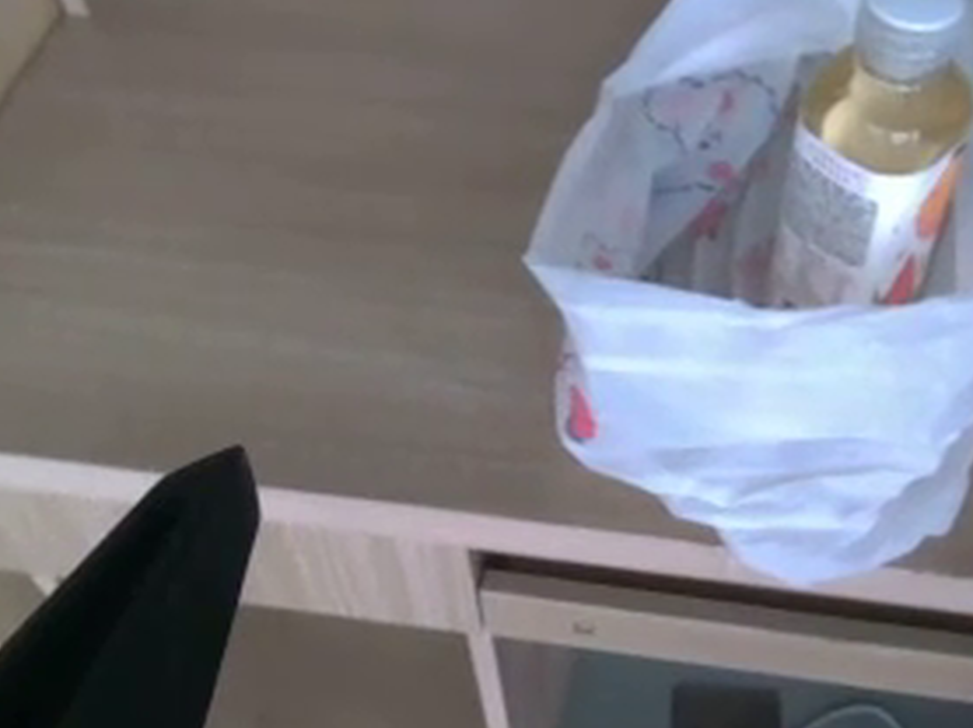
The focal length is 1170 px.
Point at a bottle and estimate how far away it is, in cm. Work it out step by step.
Pixel: (883, 120)
Edge pixels: (796, 127), (961, 160)
Span in pixels = sqrt((961 - 796)**2 + (160 - 127)**2) = 168 px
True span ~ 6.7 cm
Depth = focal length * true span / span in pixels = 1170 * 6.7 / 168 = 46.7 cm
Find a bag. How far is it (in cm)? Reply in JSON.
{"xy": [789, 421], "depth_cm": 43.9}
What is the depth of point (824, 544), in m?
0.470
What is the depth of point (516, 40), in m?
0.708
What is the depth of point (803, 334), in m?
0.408
